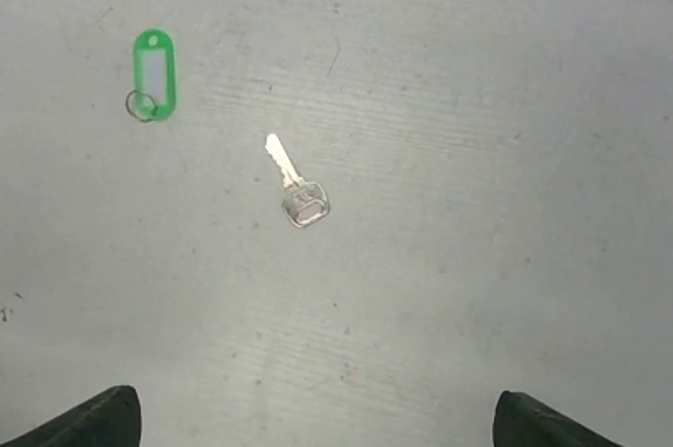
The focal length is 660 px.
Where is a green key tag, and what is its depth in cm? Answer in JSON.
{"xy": [153, 48], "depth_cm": 35.9}
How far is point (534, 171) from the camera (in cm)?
33.0
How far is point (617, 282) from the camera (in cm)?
33.0
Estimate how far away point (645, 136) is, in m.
0.317
